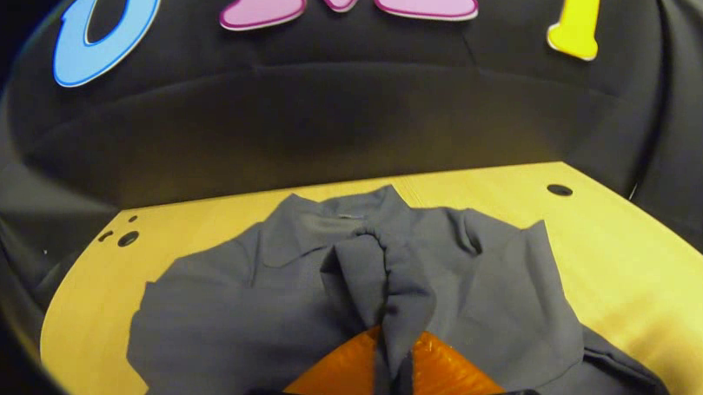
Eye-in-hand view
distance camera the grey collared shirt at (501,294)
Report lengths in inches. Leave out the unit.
8.8
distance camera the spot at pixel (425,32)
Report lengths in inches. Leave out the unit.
12.7
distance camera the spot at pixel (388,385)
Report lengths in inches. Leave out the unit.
3.2
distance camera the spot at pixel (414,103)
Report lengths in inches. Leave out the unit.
16.2
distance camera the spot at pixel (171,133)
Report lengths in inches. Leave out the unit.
15.8
